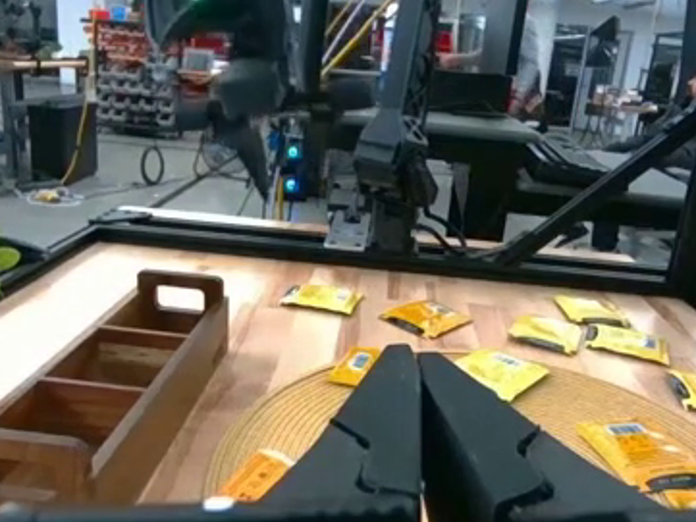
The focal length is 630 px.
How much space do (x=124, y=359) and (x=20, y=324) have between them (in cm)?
19.1

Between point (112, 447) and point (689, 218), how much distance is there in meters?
0.695

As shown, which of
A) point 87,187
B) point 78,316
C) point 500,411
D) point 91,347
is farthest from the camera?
point 87,187

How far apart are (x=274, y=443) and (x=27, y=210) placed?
10.965 feet

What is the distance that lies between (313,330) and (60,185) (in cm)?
360.9

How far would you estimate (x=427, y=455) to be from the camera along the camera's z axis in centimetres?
8.6

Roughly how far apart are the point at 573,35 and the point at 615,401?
4.126m

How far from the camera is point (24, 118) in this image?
376.1 cm

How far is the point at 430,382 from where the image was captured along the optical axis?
89 mm

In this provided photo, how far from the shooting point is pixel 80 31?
4.463 meters

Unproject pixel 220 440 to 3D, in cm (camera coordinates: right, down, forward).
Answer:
(-8.9, 12.6, 43.9)

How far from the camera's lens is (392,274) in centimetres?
76.4

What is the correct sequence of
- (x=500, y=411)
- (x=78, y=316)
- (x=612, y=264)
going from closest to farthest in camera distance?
(x=500, y=411) < (x=78, y=316) < (x=612, y=264)

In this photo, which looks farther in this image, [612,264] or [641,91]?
[641,91]

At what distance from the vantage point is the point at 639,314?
2.317 ft

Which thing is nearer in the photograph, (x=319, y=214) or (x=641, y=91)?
(x=319, y=214)

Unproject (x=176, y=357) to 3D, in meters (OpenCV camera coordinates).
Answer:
(-0.114, 0.064, 0.420)

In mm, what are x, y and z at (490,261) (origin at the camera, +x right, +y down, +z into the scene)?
(185, 0, 804)

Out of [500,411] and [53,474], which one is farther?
[53,474]

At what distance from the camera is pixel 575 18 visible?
4070 millimetres

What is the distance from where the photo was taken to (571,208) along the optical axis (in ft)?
2.616

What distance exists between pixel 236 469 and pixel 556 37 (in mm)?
4314

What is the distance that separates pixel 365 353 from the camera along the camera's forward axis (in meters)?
0.569
